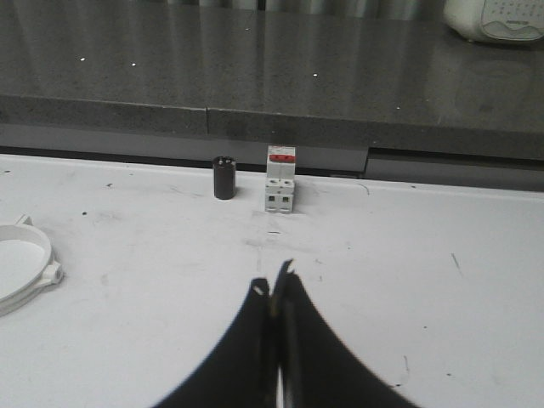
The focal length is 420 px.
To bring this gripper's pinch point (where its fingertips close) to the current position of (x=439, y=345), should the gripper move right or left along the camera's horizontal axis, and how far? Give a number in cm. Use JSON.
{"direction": "right", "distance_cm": 15.3}

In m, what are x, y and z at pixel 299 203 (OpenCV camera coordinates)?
(0.041, 0.013, 0.557)

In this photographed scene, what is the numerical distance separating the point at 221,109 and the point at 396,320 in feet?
1.108

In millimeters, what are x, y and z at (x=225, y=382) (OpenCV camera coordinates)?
(-7, 30, 67)

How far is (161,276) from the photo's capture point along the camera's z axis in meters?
0.439

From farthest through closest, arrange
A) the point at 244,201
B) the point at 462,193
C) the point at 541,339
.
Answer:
the point at 462,193, the point at 244,201, the point at 541,339

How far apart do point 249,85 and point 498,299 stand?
430 millimetres

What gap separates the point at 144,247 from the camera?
1.551ft

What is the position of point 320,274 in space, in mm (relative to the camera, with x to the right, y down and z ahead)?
(55, 87, 452)

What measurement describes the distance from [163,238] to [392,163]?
1.096ft

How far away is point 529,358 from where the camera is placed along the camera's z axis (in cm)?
38.1

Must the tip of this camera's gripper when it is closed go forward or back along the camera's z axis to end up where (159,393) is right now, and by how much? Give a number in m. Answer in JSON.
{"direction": "forward", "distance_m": 0.220}

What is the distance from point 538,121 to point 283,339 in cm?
61.8

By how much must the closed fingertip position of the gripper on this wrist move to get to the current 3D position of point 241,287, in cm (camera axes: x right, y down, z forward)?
(-3.1, 6.5, 31.6)

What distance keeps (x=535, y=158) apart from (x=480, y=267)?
0.647 feet

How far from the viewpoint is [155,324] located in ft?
1.280

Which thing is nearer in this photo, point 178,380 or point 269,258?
point 178,380

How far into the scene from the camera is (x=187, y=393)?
6.5 centimetres

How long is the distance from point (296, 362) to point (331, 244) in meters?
0.427

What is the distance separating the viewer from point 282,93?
61.9 centimetres

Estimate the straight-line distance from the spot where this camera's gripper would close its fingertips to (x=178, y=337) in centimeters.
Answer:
29.4

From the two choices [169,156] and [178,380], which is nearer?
[178,380]

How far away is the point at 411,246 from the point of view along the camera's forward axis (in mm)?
497

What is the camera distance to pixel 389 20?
1.044 metres

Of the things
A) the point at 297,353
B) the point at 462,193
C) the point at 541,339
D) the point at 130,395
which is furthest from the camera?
the point at 462,193

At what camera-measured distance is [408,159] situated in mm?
598

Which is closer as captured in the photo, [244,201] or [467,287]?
[467,287]
